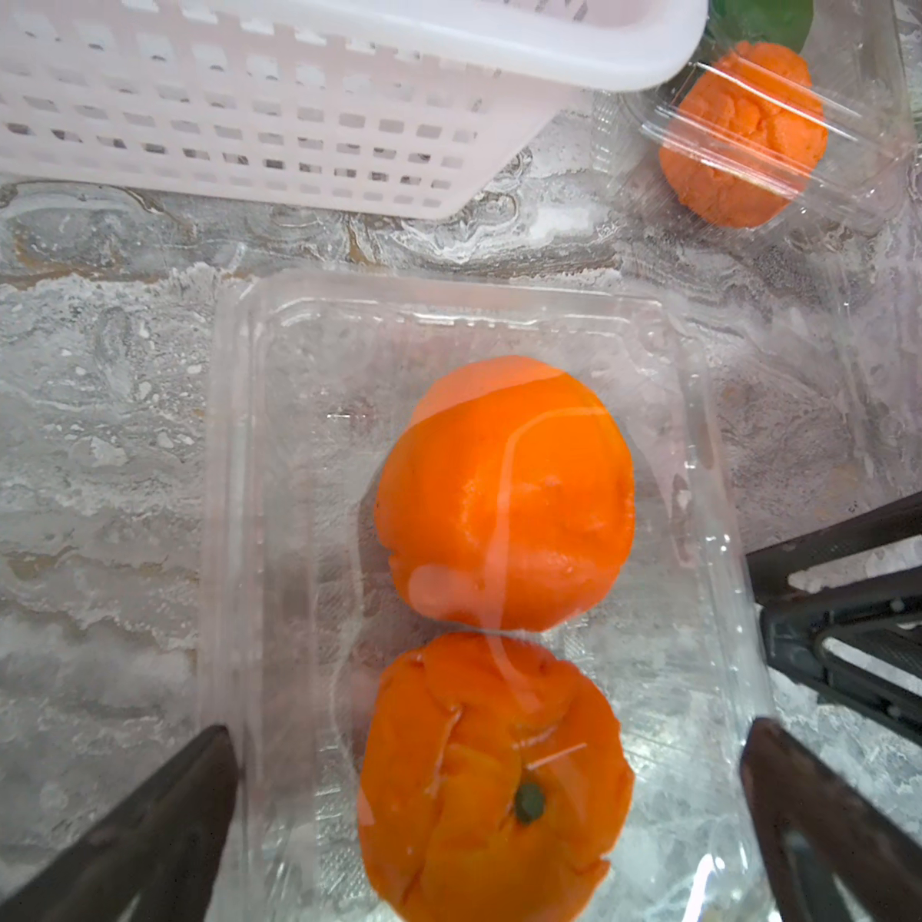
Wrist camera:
### Horizontally speaking, is the lumpy orange fruit @ <730, 107> right of the tool tip?
Yes.

### What's the planar correction from the current tool axis to the bright orange @ <499, 779>, in meters? No need to be exact.
0.00 m right; 0.02 m down.

### How far past the fingertips, in the pointing direction, is the lumpy orange fruit @ <730, 107>, in meters? No need to be exact.
0.19 m.

